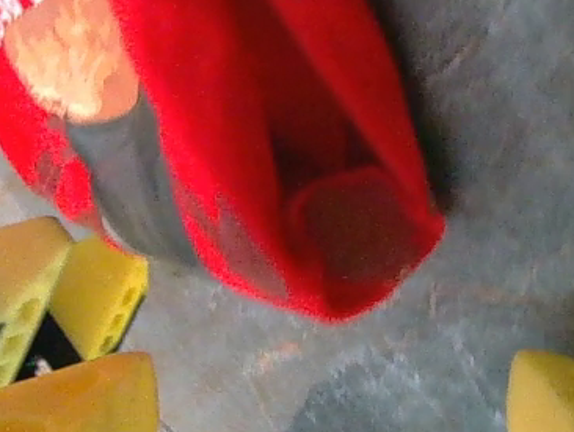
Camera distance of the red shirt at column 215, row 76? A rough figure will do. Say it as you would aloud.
three inches
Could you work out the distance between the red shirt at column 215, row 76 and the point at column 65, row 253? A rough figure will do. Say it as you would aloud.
six inches
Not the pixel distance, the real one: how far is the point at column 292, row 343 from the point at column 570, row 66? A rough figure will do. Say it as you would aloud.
six inches
